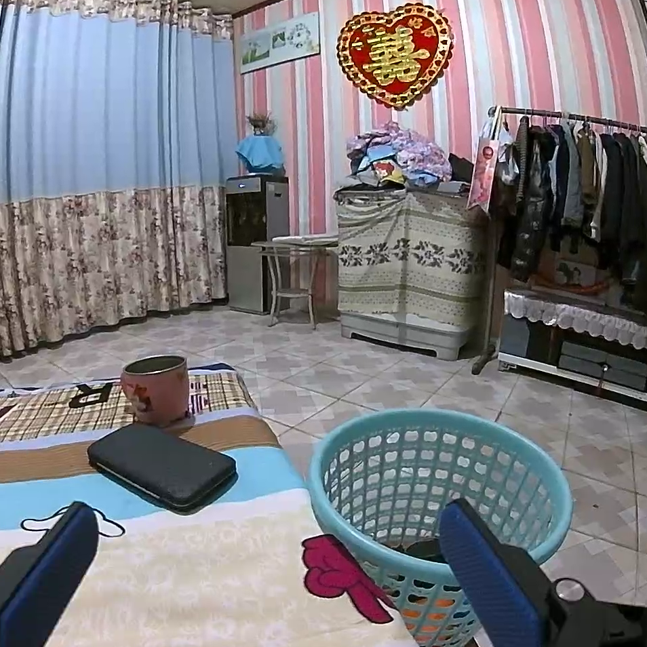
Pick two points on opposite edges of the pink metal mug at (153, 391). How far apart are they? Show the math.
Physical size ~ 7.6 cm
Endpoints: (125, 395), (188, 388)
Size in the image = sqrt((188 - 125)**2 + (395 - 388)**2) = 63 px
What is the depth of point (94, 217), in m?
2.435
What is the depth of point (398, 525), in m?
0.494
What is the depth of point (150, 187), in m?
2.651
